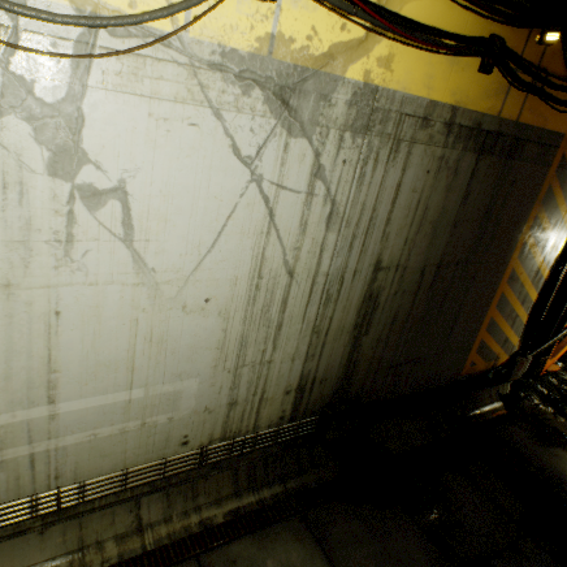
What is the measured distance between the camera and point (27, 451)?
12.9 feet

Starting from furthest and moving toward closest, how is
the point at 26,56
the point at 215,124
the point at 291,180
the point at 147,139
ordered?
the point at 291,180, the point at 215,124, the point at 147,139, the point at 26,56

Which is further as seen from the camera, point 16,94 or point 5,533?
point 5,533

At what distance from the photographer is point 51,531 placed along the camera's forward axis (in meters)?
4.51

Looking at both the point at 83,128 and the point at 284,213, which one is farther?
the point at 284,213

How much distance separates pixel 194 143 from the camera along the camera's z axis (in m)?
3.44

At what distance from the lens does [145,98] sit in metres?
3.07

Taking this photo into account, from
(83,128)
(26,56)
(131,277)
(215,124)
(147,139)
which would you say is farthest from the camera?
(131,277)

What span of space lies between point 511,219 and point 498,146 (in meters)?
1.45

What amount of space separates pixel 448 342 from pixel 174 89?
6.10m

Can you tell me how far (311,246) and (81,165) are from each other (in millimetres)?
2529

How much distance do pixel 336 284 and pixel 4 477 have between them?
158 inches

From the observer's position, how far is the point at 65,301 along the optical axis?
346cm

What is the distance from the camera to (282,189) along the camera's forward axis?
13.6ft

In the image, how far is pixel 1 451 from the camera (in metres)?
3.78

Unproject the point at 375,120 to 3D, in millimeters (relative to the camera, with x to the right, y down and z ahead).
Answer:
(953, -1737, 4370)

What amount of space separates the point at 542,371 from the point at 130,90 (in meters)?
11.0

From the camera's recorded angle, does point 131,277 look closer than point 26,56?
No

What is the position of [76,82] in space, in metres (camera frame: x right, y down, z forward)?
(-1.48, -1.43, 2.78)

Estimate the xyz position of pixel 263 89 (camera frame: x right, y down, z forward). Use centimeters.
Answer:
(-19, -172, 355)

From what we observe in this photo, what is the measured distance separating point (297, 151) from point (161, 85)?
145 centimetres

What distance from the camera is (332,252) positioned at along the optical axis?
4.91 meters

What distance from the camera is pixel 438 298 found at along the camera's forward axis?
6.59 metres
